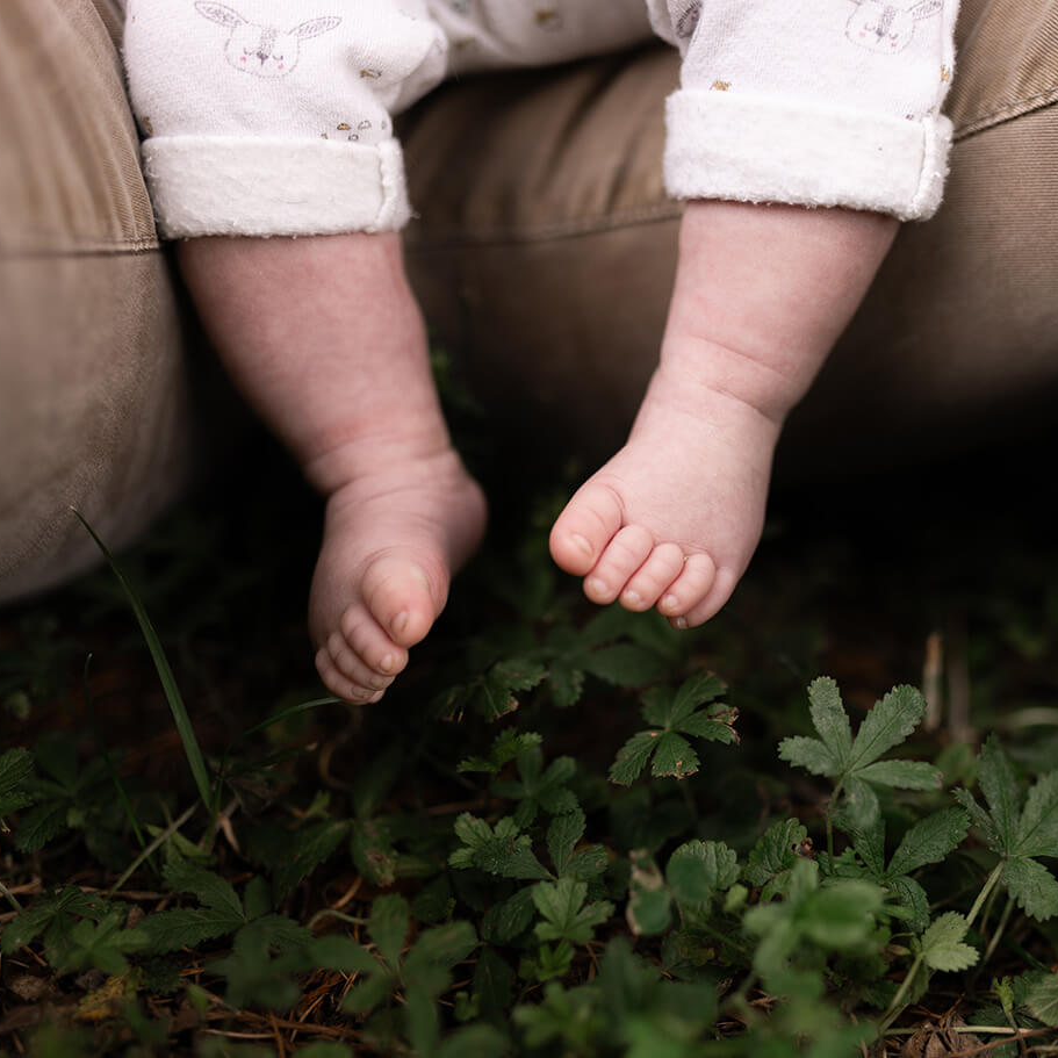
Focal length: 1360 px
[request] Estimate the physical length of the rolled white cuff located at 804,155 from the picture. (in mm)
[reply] 92 millimeters
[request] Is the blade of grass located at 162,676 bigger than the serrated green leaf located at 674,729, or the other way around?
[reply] The blade of grass
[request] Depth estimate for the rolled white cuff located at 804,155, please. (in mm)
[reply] 442 millimeters
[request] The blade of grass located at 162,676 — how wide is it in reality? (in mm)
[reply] 5 millimeters
